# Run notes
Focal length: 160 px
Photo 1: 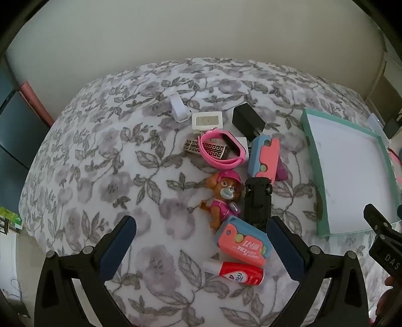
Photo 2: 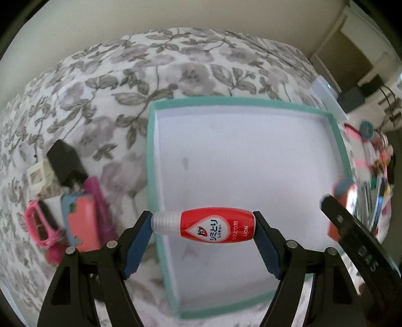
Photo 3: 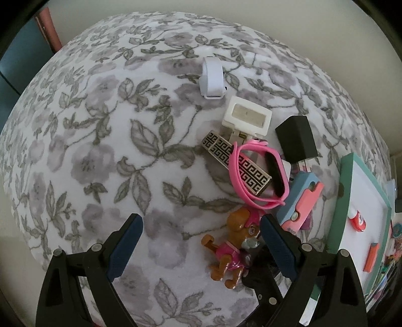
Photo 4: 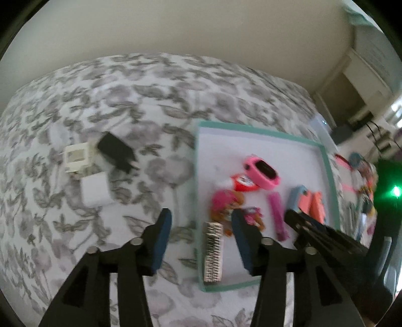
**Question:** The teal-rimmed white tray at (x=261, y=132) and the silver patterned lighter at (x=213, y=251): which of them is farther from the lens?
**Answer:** The teal-rimmed white tray

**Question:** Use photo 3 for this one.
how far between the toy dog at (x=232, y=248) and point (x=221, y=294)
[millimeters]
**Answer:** 69 mm

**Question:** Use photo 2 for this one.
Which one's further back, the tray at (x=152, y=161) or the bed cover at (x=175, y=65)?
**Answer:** The bed cover

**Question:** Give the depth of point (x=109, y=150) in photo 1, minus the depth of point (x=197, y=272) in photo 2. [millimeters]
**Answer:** 137 mm

